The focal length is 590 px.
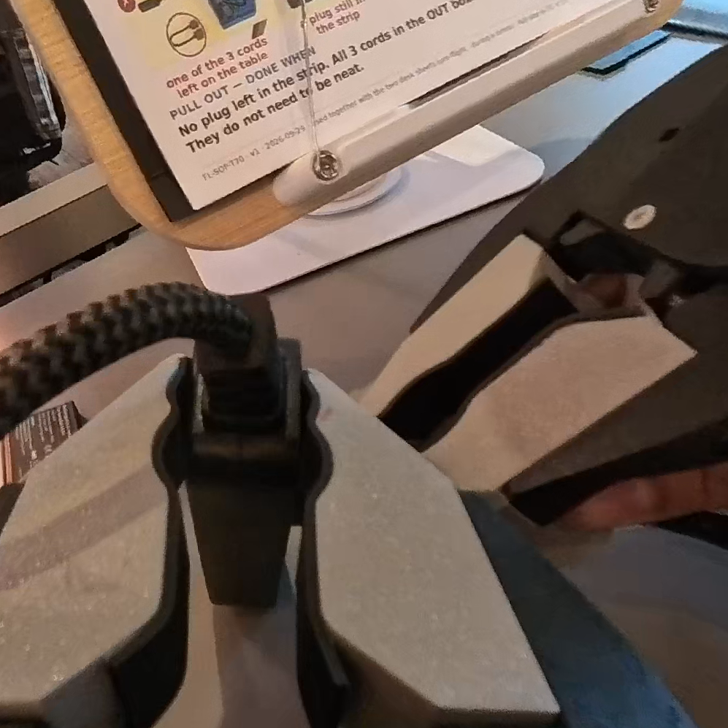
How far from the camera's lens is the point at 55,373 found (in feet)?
0.23

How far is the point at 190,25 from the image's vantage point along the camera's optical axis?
239mm

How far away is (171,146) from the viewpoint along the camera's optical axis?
23.4 cm

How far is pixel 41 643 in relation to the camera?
6.0 centimetres

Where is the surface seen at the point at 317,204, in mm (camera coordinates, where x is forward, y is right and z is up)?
(267, -24, 68)

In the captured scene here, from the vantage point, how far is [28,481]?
0.08 meters

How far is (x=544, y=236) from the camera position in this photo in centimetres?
16.5

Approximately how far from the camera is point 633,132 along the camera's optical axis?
15.9cm

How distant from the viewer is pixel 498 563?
3.28 inches

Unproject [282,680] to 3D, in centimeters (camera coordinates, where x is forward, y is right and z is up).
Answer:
(18.6, -2.8, -10.7)

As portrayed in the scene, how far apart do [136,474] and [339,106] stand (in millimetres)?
219

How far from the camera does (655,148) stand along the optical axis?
0.15 meters

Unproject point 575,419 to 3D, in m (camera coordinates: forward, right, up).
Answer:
(0.123, 0.038, -0.012)

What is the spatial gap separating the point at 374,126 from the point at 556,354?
16.5 cm
